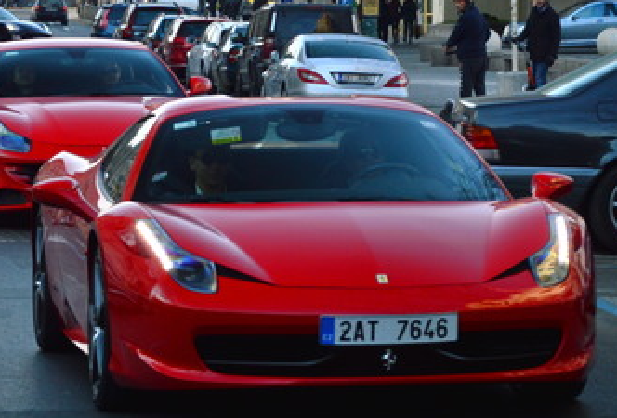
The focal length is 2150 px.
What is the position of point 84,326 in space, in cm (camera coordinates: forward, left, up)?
(895, 92, -48)

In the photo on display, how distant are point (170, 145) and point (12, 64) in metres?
8.92

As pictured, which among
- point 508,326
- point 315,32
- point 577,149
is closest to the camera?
point 508,326

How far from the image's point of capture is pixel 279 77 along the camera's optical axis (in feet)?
109

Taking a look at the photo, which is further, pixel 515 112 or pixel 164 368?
pixel 515 112

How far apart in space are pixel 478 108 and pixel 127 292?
783 cm

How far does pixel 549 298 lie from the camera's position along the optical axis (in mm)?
7898

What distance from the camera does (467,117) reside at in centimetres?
1563

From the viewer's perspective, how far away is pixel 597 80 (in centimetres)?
1548

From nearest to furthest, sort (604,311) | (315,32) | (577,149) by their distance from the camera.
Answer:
(604,311) < (577,149) < (315,32)

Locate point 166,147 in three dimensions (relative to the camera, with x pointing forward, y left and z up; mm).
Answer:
(8960, 590, 255)

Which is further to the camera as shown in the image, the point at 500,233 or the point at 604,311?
the point at 604,311

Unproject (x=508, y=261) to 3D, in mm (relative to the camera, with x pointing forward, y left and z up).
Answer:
(7975, -742, -194)

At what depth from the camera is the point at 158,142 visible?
9.01 meters

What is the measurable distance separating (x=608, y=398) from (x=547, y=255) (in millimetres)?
861

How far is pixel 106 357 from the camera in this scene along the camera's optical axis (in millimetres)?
8229

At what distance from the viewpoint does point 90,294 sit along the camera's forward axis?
28.7 ft

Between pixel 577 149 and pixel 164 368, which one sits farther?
pixel 577 149

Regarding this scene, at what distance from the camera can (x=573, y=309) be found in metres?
7.97

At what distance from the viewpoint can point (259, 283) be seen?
774 cm

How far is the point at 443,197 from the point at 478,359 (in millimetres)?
1064

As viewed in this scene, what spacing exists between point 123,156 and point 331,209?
53.8 inches

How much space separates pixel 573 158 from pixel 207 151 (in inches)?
265
